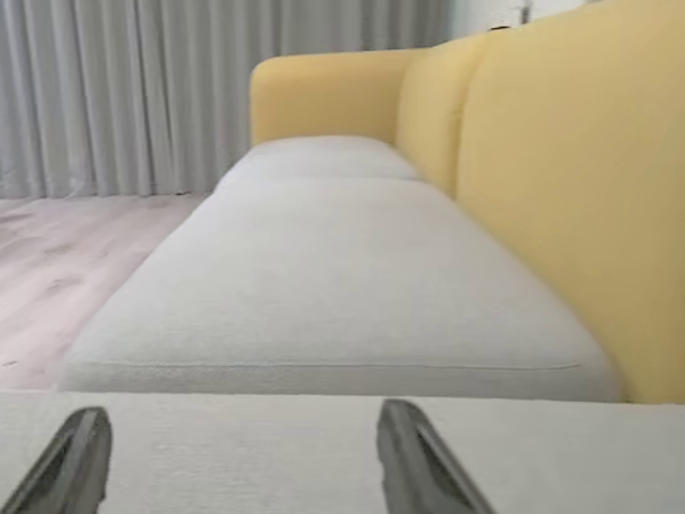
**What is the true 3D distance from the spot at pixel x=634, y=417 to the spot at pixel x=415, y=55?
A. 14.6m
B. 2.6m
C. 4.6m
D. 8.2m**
B.

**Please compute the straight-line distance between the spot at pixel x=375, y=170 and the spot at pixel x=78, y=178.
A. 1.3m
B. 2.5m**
B.

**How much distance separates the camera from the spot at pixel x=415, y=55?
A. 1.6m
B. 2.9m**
B.

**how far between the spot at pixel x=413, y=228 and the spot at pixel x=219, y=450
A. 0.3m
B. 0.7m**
B.

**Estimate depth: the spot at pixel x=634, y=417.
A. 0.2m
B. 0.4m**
B.

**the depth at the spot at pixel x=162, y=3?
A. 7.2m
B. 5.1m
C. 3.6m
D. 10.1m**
C.

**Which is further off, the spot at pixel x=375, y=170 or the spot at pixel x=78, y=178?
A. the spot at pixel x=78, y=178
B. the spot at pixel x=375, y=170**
A.

